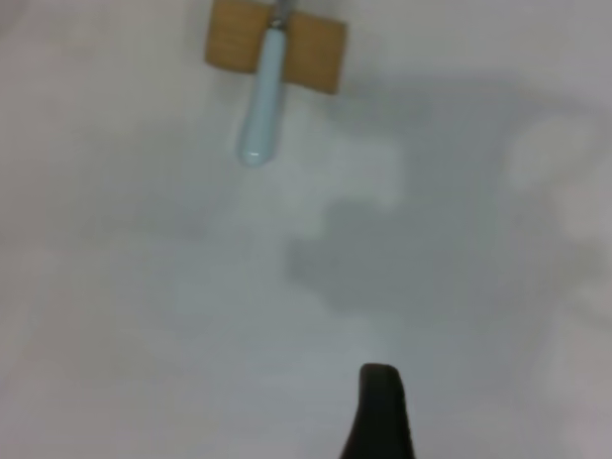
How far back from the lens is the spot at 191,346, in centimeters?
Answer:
Estimated at 32.9 centimeters.
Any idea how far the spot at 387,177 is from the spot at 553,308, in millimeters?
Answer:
roughly 111 millimeters
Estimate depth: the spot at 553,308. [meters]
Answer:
Maybe 0.325 meters.
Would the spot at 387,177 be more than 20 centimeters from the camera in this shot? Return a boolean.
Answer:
true
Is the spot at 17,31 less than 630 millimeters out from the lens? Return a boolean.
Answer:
true
